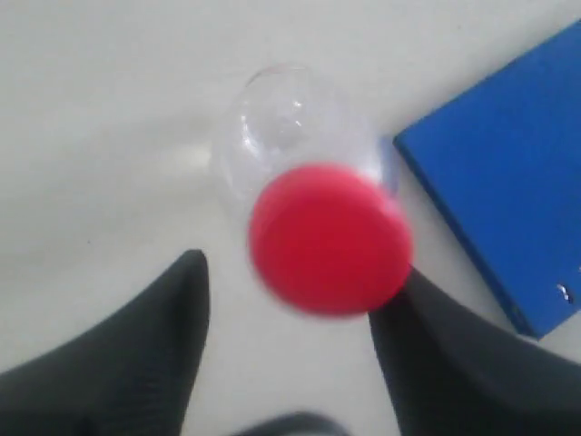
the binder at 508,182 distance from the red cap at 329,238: 261 millimetres
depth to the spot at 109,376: 64 millimetres
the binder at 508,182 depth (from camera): 310 millimetres
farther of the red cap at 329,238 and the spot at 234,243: the spot at 234,243
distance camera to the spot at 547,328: 288 millimetres
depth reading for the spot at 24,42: 341 millimetres
